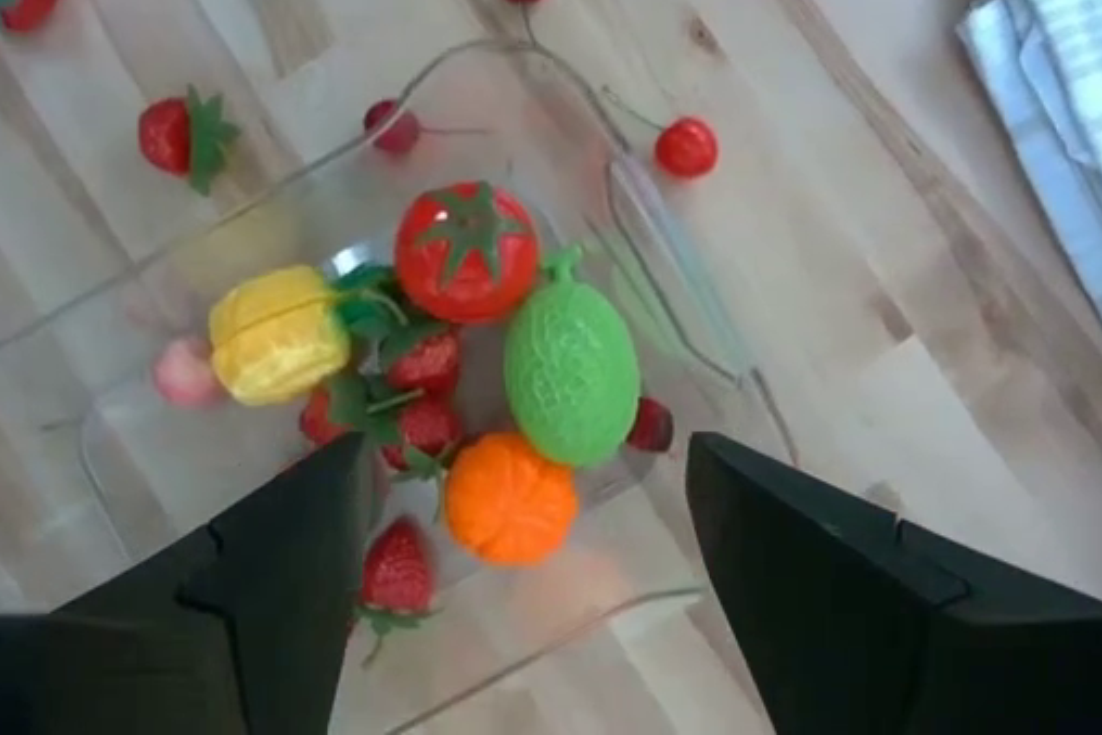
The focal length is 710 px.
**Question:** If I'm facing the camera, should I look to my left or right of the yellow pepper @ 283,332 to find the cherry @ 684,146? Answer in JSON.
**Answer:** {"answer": "left"}

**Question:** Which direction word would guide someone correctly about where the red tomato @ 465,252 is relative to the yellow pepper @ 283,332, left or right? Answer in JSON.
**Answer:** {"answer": "right"}

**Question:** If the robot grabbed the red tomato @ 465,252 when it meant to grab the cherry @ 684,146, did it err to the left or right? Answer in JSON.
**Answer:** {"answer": "left"}

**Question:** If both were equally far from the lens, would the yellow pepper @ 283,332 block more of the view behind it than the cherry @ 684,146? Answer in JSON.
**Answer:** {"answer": "yes"}

